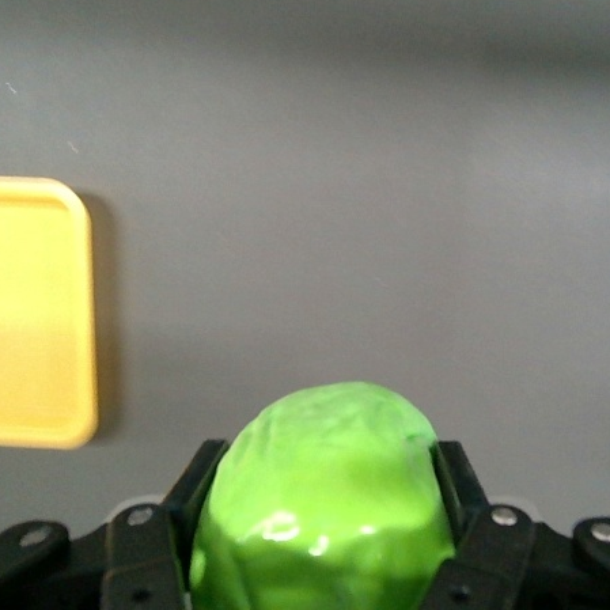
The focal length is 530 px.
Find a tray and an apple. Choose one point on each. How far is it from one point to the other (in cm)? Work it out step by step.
Tray: pixel (0, 311), depth ≈ 53.9 cm
Apple: pixel (324, 501), depth ≈ 11.6 cm
Offset across the image ≈ 36.2 cm
Depth offset = 53.9 - 11.6 = 42.3 cm
Straight-line distance = √(offset across the image² + depth offset²) = √(36.2² + 42.3²) = 55.7 cm
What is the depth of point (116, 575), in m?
0.089
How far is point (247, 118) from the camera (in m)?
0.508
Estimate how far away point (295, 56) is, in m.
0.499
